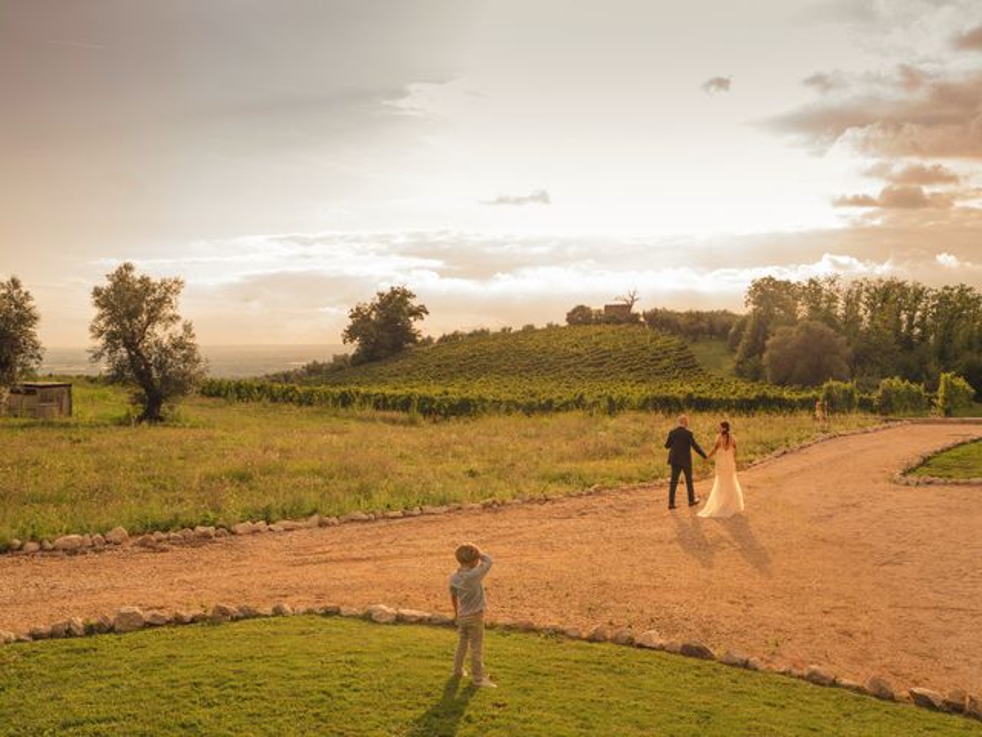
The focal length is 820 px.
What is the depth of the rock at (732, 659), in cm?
1046.9
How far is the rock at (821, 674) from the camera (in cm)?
1006.2
